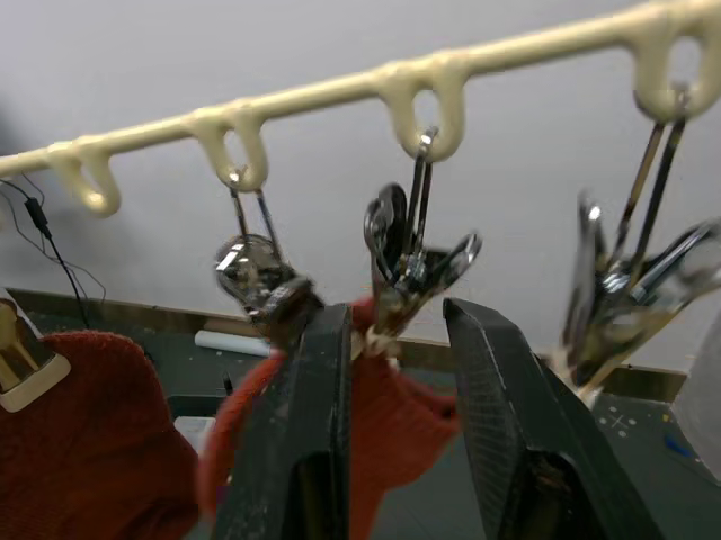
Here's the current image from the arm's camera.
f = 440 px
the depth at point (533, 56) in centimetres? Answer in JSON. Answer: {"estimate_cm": 10.4}
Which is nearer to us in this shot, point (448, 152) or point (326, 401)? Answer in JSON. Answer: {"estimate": "point (326, 401)"}
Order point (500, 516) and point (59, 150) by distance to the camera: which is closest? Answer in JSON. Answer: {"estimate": "point (500, 516)"}
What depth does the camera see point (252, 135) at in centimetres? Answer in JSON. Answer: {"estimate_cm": 13.1}
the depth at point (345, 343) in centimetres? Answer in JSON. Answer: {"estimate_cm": 8.3}
